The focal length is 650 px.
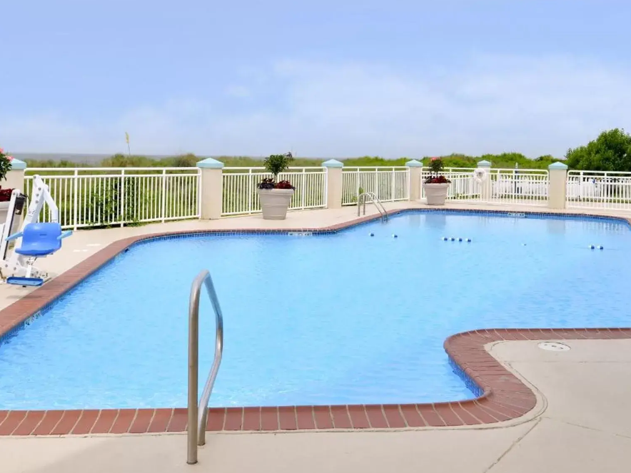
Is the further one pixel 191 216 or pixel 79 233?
pixel 191 216

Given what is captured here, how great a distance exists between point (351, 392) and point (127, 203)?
30.0 feet

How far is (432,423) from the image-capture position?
3242 mm

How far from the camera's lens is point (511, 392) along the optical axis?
3.70 m

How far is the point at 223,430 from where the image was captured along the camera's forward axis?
10.2 feet

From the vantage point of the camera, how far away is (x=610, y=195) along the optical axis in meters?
19.7

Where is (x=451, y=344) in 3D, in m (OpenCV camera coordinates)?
(1.01, 0.80, 4.88)

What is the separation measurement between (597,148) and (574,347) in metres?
39.6

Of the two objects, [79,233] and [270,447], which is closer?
[270,447]

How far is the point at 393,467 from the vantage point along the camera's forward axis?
2.76 m

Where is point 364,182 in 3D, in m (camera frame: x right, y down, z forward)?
(1.40, -1.55, 18.51)

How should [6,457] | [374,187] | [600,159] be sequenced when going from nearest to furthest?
[6,457]
[374,187]
[600,159]

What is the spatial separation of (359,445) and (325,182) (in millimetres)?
14665

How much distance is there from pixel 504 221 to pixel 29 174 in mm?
10815

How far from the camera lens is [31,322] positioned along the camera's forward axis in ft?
19.1

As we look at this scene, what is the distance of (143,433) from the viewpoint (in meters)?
3.09

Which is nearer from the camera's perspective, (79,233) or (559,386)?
(559,386)

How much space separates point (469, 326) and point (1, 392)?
161 inches

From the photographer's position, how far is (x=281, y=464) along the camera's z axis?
278 cm

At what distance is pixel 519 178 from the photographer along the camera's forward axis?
21.2 m

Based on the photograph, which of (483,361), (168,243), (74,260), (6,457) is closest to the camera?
(6,457)

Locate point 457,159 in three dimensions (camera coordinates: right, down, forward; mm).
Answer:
(10595, -5761, 48184)

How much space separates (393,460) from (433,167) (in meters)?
17.0
